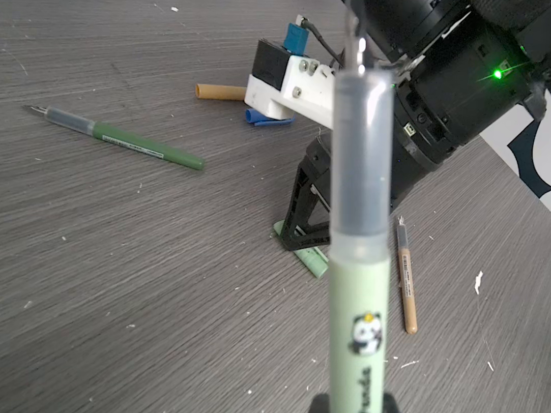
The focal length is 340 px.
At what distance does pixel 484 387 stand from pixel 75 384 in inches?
12.25

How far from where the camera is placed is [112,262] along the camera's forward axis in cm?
25.4

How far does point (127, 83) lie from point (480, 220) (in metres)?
0.42

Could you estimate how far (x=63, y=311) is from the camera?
0.23 metres

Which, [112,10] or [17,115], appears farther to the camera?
[112,10]

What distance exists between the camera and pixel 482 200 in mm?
438

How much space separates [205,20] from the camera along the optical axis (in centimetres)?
44.9

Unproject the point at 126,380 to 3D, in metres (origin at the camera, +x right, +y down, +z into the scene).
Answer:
(-0.083, 0.095, 0.217)

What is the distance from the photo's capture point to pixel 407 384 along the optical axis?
0.847 feet

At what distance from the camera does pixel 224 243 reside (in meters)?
0.29

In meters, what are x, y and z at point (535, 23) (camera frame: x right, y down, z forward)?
(0.117, -0.078, 0.135)

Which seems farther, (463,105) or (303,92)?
(303,92)

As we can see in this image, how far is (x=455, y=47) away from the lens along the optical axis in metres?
0.18

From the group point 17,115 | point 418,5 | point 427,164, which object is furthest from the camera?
point 17,115

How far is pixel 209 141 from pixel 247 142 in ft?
0.12

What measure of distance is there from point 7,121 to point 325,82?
0.747ft

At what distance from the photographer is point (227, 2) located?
49.3cm

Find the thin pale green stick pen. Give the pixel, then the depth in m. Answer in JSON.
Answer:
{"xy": [358, 299], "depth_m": 0.053}
